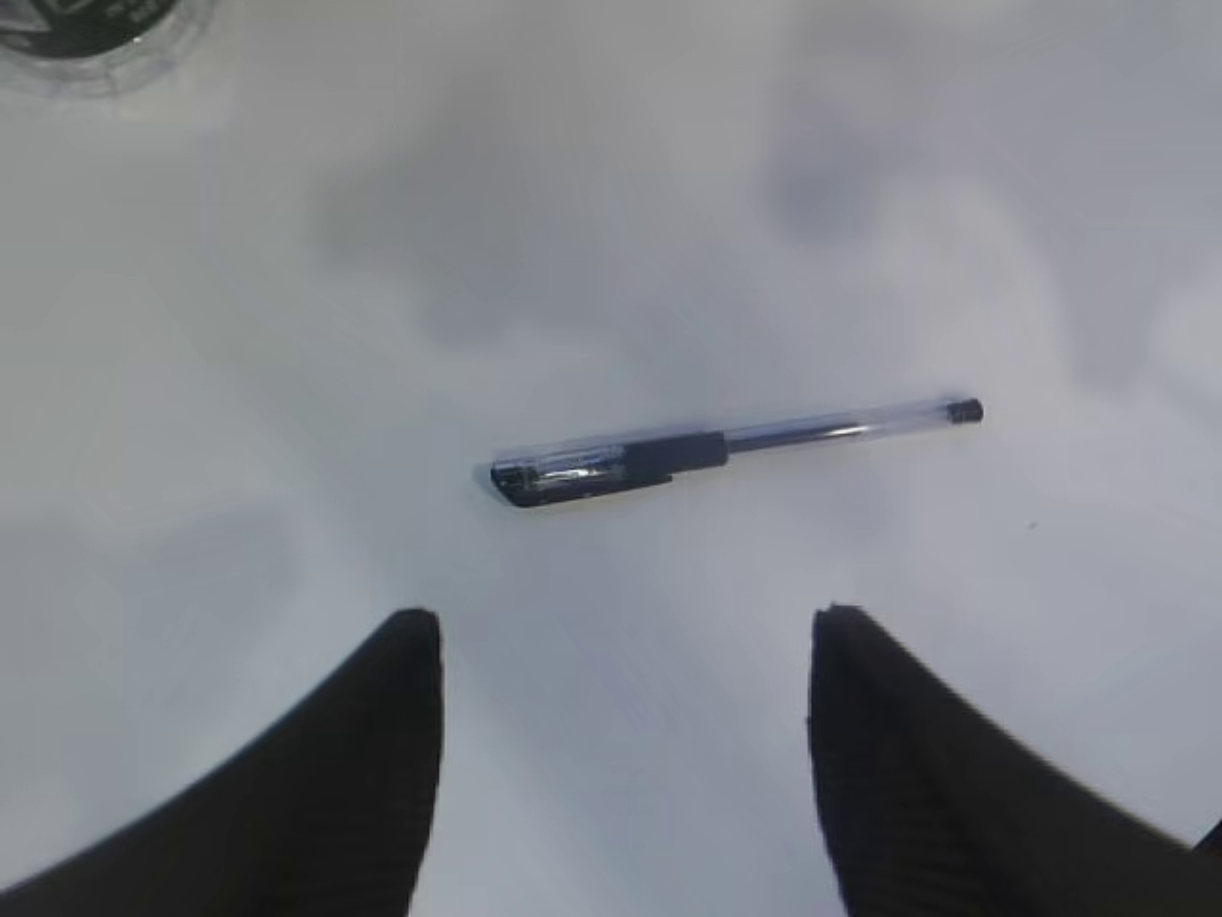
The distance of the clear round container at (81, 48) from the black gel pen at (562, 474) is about 159 mm.
